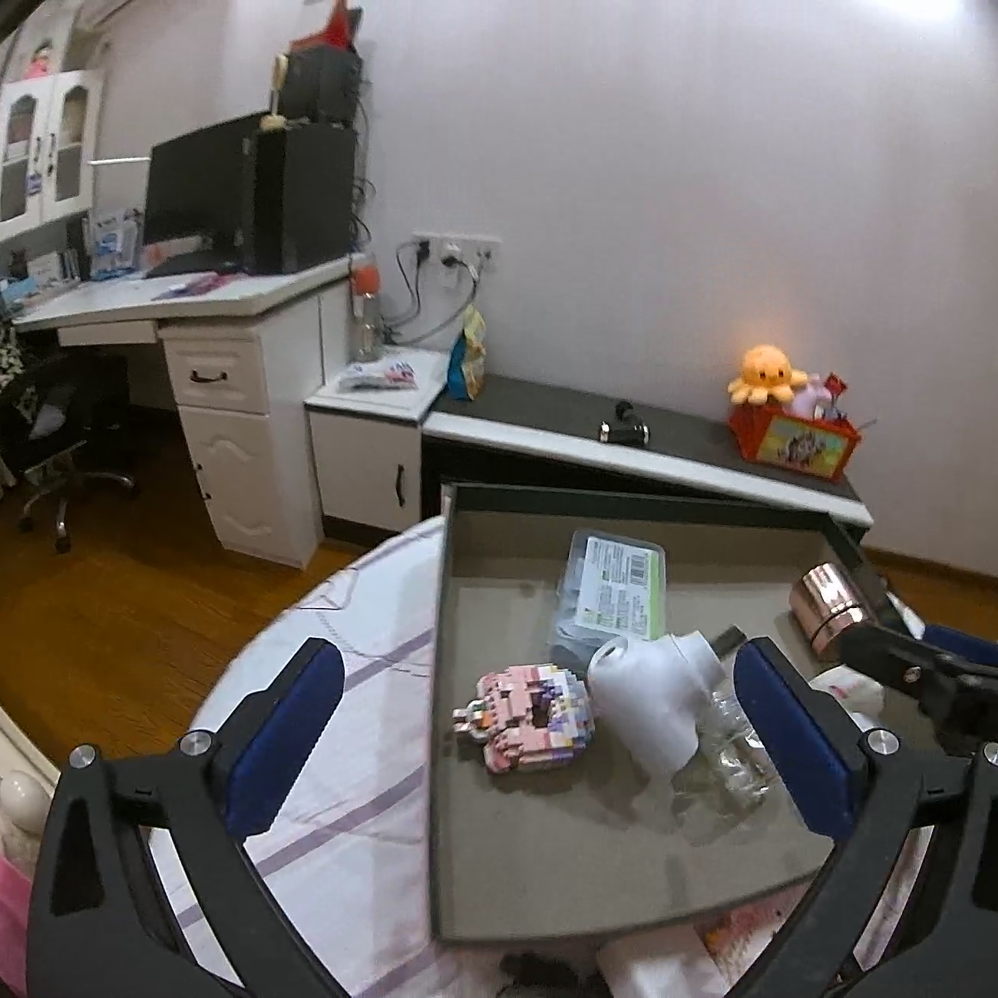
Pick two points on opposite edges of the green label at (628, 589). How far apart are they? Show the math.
Real size ~ 4.6 cm
Opposite edges: (581, 582), (660, 594)
Size in the image = sqrt((660 - 581)**2 + (594 - 582)**2) = 80 px
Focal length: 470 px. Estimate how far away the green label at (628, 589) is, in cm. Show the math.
Depth = focal length * real size / size in the image = 470 * 4.6 / 80 = 27.0 cm
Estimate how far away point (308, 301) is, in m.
0.918
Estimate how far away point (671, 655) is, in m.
0.191
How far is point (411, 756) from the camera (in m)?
0.195
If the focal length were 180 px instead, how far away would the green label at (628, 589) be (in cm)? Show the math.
Depth = focal length * real size / size in the image = 180 * 4.6 / 80 = 10.3 cm
